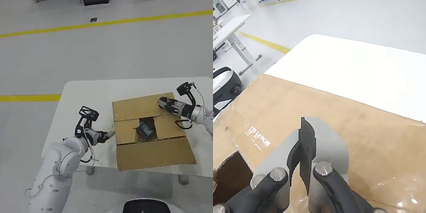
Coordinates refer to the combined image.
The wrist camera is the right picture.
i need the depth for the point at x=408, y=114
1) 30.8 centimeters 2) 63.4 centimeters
1
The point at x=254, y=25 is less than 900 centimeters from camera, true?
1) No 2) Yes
2
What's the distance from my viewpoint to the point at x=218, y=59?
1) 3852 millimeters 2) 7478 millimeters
1
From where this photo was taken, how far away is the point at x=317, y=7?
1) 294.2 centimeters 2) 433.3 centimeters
1
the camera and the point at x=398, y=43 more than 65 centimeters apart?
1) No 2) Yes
2
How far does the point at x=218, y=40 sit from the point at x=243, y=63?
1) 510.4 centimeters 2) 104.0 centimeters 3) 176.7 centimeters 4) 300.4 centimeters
2
